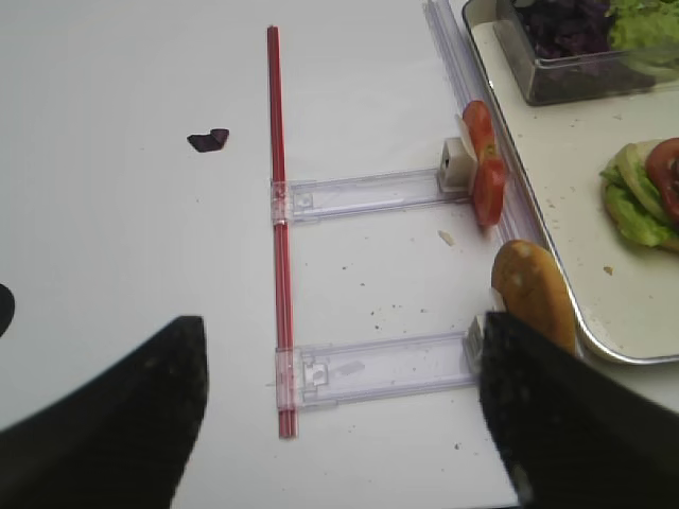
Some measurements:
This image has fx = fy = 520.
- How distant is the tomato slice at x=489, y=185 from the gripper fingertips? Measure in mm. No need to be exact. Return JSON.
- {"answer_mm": 251}
